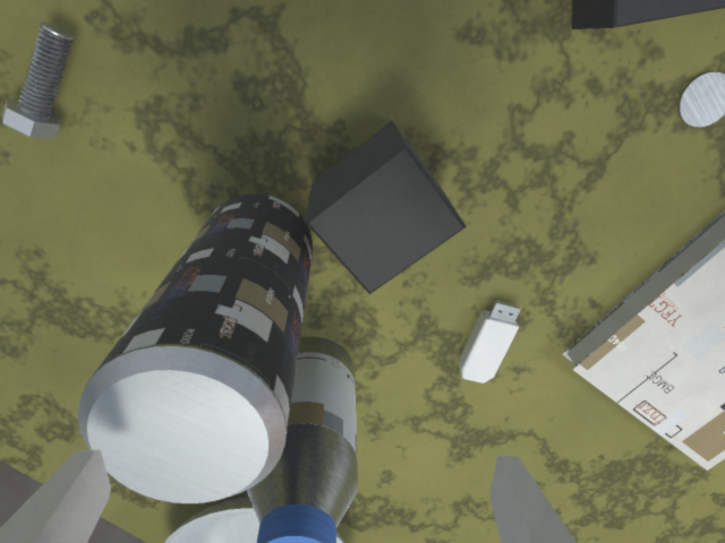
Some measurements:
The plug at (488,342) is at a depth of 10in.
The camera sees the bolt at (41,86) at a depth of 8in.
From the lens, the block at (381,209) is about 7in away.
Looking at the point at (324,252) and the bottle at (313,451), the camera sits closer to the bottle at (313,451).
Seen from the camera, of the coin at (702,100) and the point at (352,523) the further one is the point at (352,523).
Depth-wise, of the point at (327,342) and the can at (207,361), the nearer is the can at (207,361).
